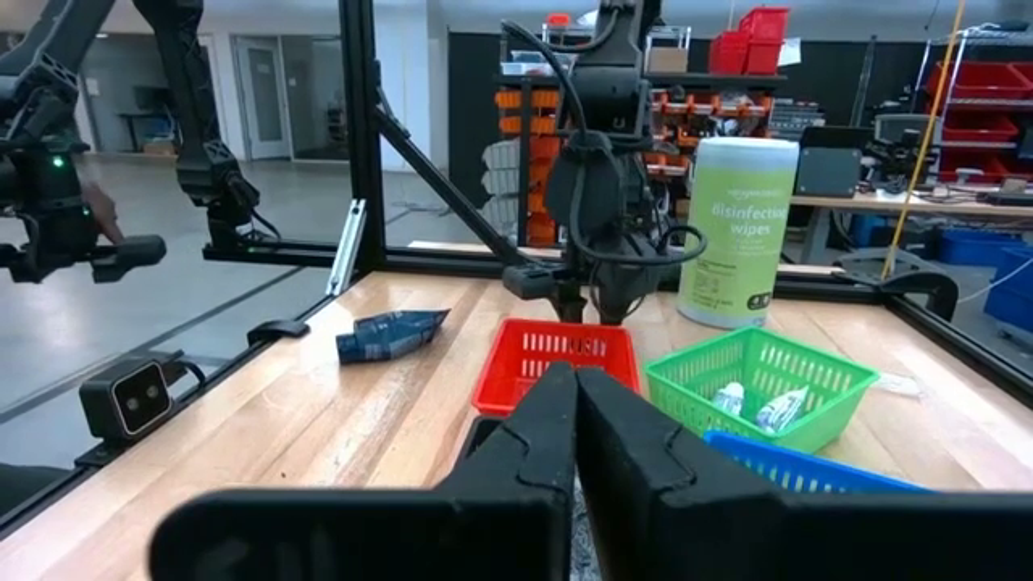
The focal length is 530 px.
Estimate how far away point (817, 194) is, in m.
2.24
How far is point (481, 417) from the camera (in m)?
0.35
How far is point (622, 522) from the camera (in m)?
0.07
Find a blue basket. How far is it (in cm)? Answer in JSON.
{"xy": [798, 470], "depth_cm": 29.7}
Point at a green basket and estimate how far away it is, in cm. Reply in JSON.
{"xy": [751, 355], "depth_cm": 48.8}
